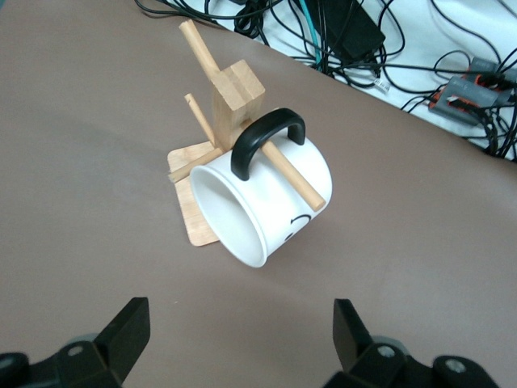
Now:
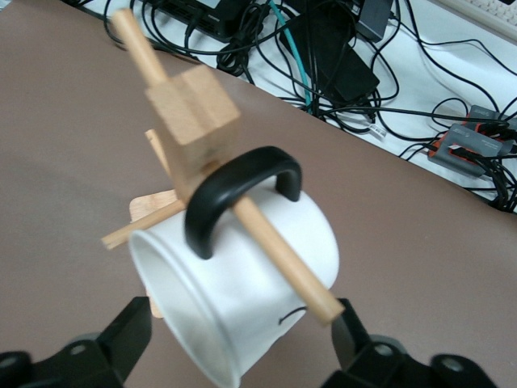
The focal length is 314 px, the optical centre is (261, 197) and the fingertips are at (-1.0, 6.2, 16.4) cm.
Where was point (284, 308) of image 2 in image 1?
[294, 213]
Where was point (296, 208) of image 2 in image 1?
[301, 149]
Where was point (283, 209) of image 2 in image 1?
[293, 150]
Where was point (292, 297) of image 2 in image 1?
[297, 206]
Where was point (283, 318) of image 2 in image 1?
[293, 219]
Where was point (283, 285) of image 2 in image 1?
[294, 197]
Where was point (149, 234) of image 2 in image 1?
[208, 167]
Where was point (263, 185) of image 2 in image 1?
[280, 134]
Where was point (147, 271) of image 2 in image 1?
[201, 195]
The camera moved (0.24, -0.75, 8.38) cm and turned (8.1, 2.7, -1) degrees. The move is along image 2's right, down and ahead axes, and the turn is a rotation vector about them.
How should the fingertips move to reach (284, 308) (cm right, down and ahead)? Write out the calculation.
Match in image 1: (294, 213)
Lens distortion: small
Corrected for the turn = (294, 213) rotated by (-8.1, -2.7, 1) degrees = (279, 258)
Parallax in y = 258 − 308 = -50 px
Pixels from centre = 258 − 197 = 61 px
Depth = (focal length × move down − pixels from centre × move ahead) / parallax = (314 × (-0.75) − 61 × 8.38) / (-50) = (-235.5 − 511.18) / (-50) = -746.68 / (-50) = 14.9 cm
Right of the camera = (x − centre x) × depth / focal length = (284 − 261) × 14.9 / 314 = 1.1 cm
Down from the camera = (y − centre y) × depth / focal length = (308 − 197) × 14.9 / 314 = 5.3 cm
From the fingertips = (right, down, depth) − fingertips = (1.1, 5.3, 14.9) − (-1.0, 6.2, 16.4) = (2.1, -0.9, -1.5) cm
Would closing now pinch that exact spot? maybe
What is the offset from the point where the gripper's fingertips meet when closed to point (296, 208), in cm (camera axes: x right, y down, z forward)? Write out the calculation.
Match in image 1: (301, 149)
Lens distortion: small, but the shift is too small to rely on once the turn is undone
Depth by eye ≈ 16.7 cm
Right of the camera = (x − centre x) × depth / focal length = (296 − 261) × 16.7 / 314 = 1.9 cm
Down from the camera = (y − centre y) × depth / focal length = (208 − 197) × 16.7 / 314 = 0.6 cm
From the fingertips = (right, down, depth) − fingertips = (1.9, 0.6, 16.7) − (-1.0, 6.2, 16.4) = (2.9, -5.6, 0.3) cm
Would closing now pinch that exact spot? no
